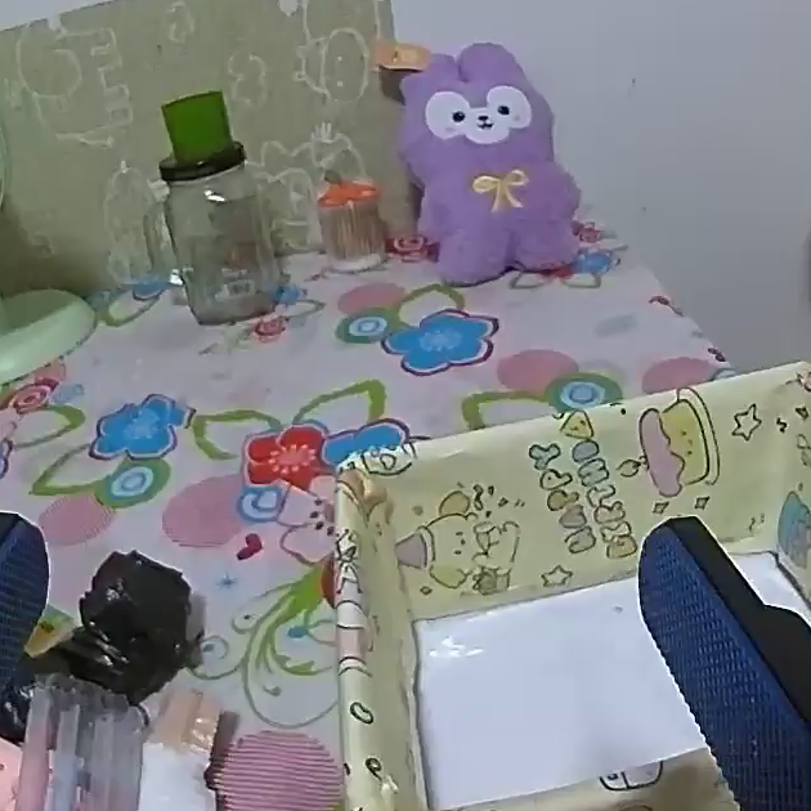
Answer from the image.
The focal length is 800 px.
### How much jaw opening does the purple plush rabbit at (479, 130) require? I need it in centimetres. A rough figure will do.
Approximately 12 centimetres

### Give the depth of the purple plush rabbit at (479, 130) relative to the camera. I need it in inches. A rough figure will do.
Approximately 25 inches

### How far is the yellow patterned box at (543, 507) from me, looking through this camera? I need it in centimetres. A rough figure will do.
Approximately 29 centimetres

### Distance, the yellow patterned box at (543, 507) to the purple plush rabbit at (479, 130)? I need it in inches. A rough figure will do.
Approximately 17 inches

